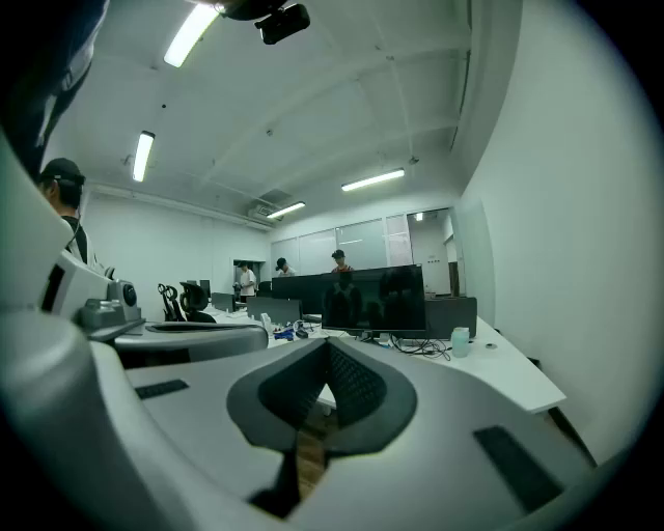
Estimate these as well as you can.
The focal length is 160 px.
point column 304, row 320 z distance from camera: 1.4 metres.
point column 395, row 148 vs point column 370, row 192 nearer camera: Point column 395, row 148.
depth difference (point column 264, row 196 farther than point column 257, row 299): 2.3 metres.
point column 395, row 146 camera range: 2.4 metres.
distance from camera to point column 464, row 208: 2.2 metres.
